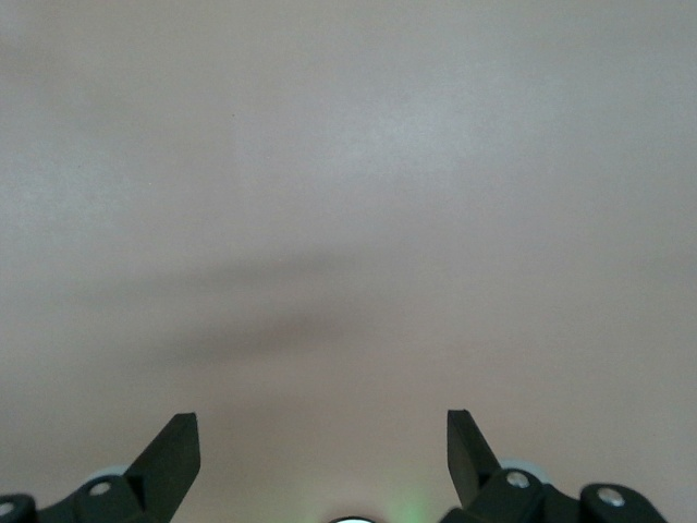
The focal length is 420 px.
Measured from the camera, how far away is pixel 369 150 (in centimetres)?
60.3

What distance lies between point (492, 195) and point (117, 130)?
548 mm

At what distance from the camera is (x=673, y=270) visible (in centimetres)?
63.1

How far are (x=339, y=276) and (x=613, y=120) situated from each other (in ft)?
1.480

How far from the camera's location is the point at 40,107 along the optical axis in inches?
23.15

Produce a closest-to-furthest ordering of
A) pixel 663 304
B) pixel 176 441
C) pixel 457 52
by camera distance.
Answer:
pixel 176 441
pixel 457 52
pixel 663 304

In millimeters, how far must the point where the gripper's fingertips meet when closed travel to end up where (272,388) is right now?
527

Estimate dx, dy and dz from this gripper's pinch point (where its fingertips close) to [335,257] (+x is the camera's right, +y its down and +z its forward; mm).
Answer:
(-12, -68, 465)

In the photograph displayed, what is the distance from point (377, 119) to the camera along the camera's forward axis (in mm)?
595

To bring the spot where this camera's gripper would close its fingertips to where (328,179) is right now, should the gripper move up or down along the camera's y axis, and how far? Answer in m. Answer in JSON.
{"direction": "up", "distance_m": 0.181}

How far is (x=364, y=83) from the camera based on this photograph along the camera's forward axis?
1.923ft

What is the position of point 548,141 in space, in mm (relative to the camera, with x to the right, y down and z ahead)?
(282, -175, 600)

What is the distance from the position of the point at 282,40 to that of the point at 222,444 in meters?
0.615

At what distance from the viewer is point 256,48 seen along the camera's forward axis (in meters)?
0.577

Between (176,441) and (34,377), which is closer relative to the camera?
(176,441)

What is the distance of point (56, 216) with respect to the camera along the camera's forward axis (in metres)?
0.615

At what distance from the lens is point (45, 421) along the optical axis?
66.4cm

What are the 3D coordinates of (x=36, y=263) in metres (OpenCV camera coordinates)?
(-0.472, 0.000, 0.626)

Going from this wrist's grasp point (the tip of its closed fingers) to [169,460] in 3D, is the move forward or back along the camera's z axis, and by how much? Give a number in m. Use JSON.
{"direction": "back", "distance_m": 0.038}

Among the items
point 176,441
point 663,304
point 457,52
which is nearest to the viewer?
point 176,441

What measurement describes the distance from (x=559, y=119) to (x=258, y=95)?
42.6 cm

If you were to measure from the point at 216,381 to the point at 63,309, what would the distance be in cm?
25.6

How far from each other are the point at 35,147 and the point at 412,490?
2.565ft

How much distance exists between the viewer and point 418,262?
63.1 centimetres

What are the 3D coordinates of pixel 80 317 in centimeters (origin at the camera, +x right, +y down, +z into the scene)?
(-41.5, 8.3, 64.0)

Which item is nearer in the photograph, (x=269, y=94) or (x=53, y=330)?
(x=269, y=94)

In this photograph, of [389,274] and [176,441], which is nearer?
[176,441]
